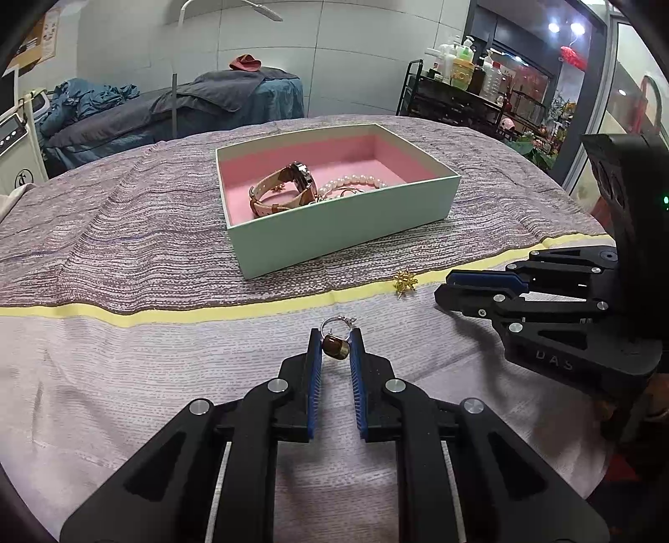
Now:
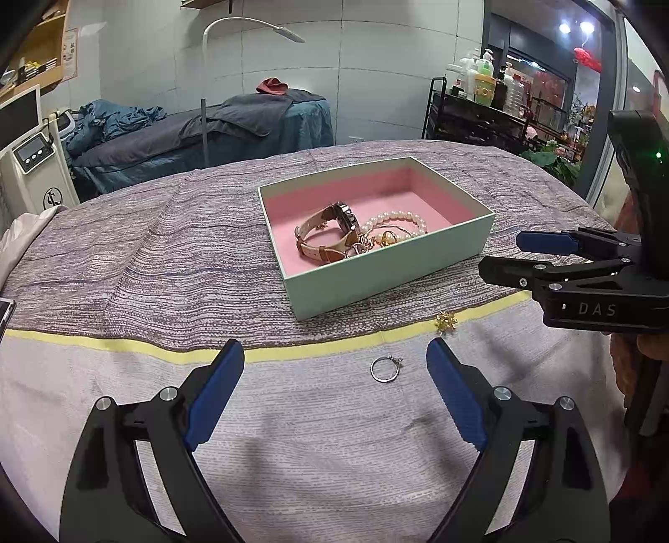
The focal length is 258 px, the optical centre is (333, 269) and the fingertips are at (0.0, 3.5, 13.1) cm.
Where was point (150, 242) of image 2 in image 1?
[108, 209]
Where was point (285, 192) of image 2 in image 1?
[243, 155]
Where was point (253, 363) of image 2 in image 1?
[196, 324]
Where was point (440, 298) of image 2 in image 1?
[400, 259]
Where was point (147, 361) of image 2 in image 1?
[93, 324]
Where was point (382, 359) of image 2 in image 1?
[333, 320]
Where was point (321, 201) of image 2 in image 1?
[280, 164]
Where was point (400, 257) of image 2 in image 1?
[354, 211]
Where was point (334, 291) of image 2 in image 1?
[281, 247]
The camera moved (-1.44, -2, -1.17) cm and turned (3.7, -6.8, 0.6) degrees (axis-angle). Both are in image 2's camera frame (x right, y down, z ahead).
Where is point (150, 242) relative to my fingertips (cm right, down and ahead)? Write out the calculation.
In image 1: (108, 209)
Lens distortion: too large to triangulate
Depth: about 25.0 cm
Right of the camera: about -21.9 cm
Down from the camera: about -3.3 cm
From the fingertips = (right, down, depth) - fingertips = (-21.9, -3.3, 25.0) - (0.0, 3.5, 13.1) = (-21.9, -6.8, 11.9) cm
Between the fingers? no
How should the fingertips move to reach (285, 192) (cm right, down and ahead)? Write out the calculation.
In image 1: (243, 155)
Lens distortion: too large to triangulate
Depth: about 27.1 cm
Right of the camera: about -5.3 cm
Down from the camera: about -8.5 cm
From the fingertips = (right, down, depth) - fingertips = (-5.3, -8.5, 27.1) - (0.0, 3.5, 13.1) = (-5.3, -12.0, 14.0) cm
Between the fingers? no
